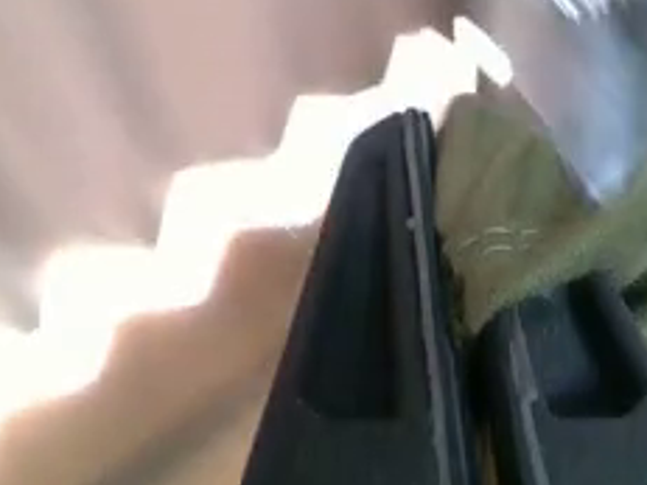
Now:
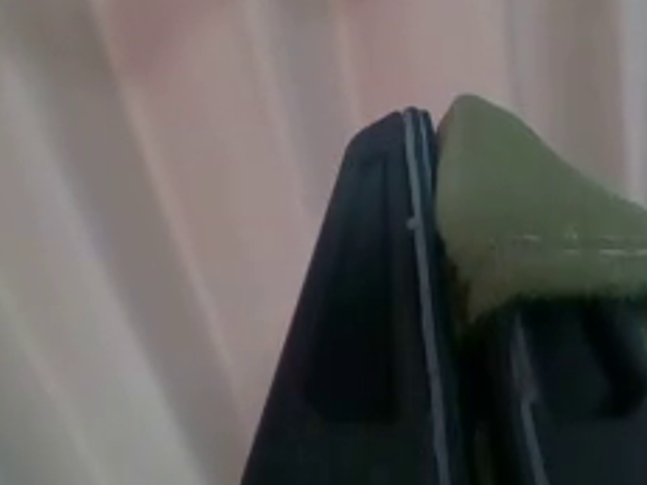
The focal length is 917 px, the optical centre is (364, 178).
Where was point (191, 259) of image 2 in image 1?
out of view
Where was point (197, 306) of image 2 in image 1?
out of view
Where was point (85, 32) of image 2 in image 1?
out of view
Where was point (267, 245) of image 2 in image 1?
out of view
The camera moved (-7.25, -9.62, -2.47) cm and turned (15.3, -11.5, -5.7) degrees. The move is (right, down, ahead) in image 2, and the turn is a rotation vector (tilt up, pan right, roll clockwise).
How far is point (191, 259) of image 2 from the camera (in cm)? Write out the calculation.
Same point in image 1: out of view, so can't triangulate
Depth ≈ 81.8 cm
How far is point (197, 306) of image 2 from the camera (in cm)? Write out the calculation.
Same point in image 1: out of view, so can't triangulate
Depth ≈ 84.3 cm
